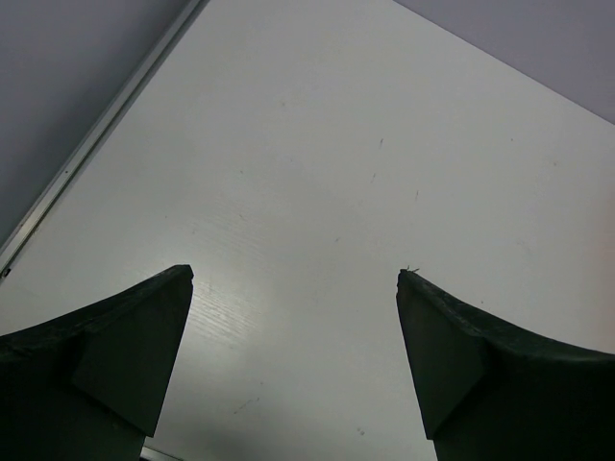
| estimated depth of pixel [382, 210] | 0.483 metres |
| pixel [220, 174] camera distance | 0.443 metres |
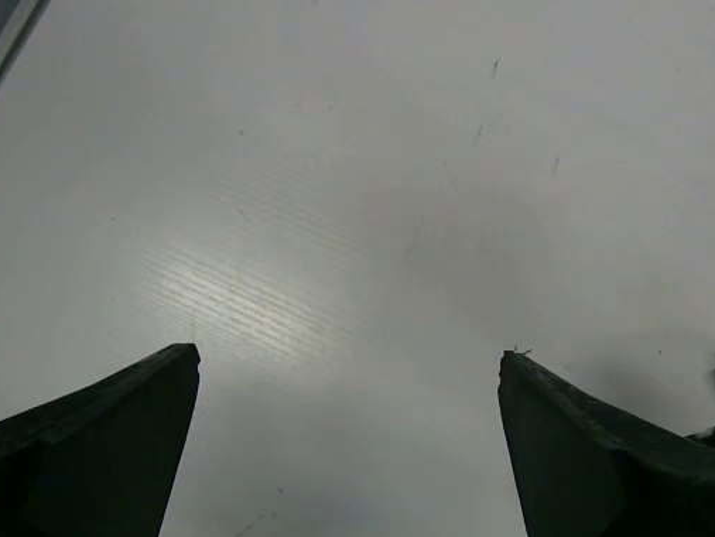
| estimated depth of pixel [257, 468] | 0.348 metres |
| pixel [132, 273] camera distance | 0.358 metres |
